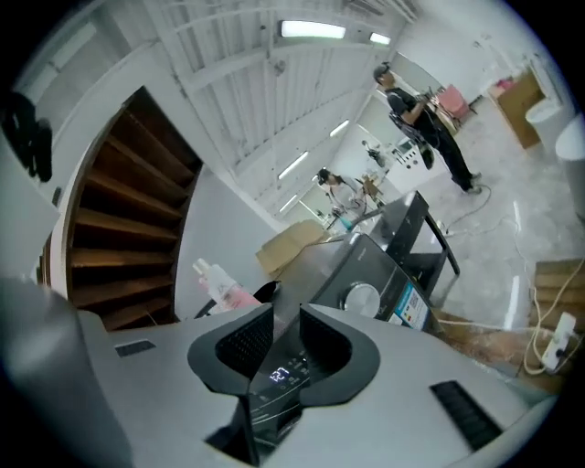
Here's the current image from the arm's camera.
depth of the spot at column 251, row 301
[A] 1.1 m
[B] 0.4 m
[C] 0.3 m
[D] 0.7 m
C
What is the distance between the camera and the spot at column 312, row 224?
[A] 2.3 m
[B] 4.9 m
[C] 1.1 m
C
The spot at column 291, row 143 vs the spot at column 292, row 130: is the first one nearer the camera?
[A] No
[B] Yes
A
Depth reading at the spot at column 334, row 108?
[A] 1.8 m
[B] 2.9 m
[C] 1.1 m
B
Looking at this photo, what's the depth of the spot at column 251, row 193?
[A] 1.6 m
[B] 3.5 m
B
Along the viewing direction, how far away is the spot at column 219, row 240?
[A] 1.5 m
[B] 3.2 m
A
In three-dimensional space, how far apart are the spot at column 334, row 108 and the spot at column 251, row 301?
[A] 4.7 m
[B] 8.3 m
A
